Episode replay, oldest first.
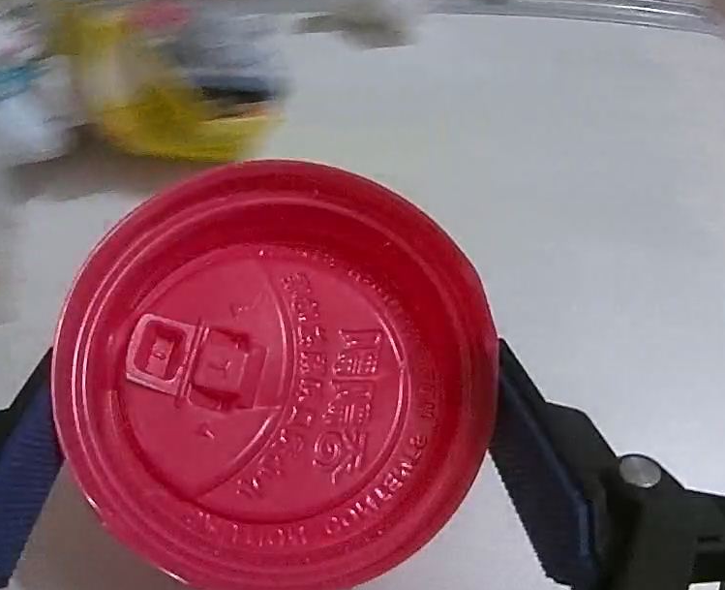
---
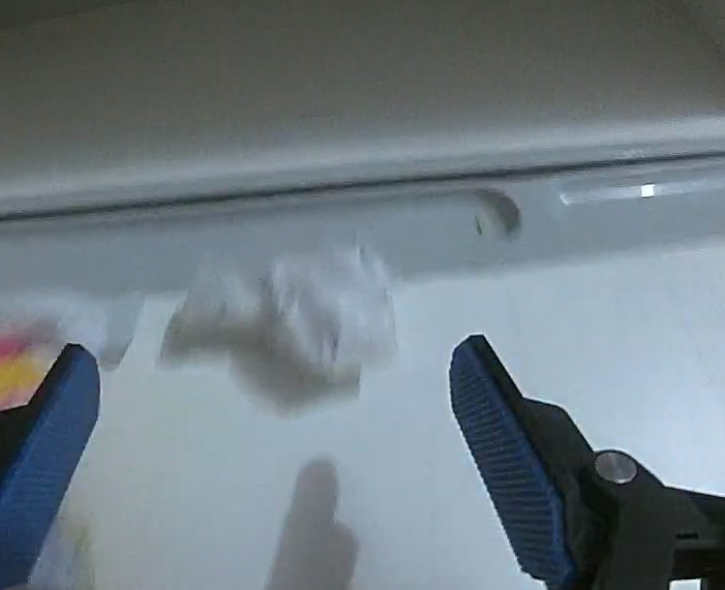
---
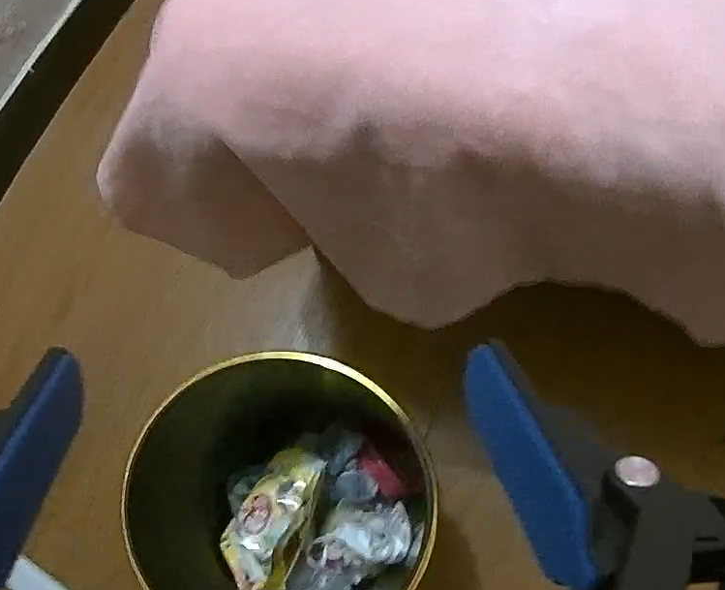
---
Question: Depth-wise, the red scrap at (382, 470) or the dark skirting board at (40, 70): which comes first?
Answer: the red scrap

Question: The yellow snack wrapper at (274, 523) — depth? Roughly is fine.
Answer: about 51 cm

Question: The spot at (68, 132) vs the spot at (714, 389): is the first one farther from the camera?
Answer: yes

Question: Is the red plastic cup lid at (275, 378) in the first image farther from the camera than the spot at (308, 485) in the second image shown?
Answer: no

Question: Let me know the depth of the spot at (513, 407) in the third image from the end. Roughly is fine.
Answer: about 10 cm

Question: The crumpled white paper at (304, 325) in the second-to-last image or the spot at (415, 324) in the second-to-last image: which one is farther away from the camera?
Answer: the spot at (415, 324) in the second-to-last image

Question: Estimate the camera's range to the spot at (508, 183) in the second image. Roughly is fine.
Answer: about 22 cm

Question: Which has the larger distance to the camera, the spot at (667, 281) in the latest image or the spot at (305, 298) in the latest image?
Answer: the spot at (305, 298) in the latest image

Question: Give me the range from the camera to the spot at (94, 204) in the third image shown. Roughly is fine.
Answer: about 78 cm

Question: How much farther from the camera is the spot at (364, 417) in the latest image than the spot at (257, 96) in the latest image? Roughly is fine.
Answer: about 19 cm

